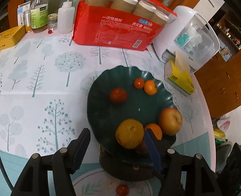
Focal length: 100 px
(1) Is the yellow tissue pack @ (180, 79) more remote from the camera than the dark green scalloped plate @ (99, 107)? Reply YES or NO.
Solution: YES.
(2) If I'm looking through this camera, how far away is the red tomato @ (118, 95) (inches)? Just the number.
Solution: 8.2
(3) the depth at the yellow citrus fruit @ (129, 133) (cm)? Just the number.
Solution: 16.2
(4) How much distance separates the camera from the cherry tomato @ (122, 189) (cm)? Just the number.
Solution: 13.5
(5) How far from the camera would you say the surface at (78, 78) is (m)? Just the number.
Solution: 0.232
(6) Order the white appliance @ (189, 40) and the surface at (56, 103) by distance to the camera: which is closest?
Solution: surface at (56, 103)
